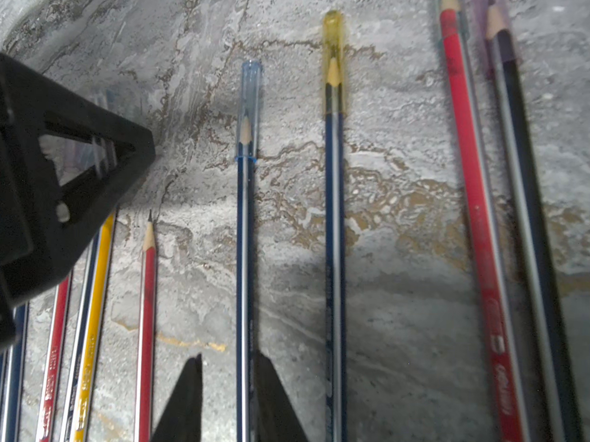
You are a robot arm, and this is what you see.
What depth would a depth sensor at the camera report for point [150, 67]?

6.9 inches

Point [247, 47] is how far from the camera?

6.2 inches

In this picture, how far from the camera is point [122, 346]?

5.9 inches

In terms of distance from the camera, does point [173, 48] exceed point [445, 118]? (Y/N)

Y

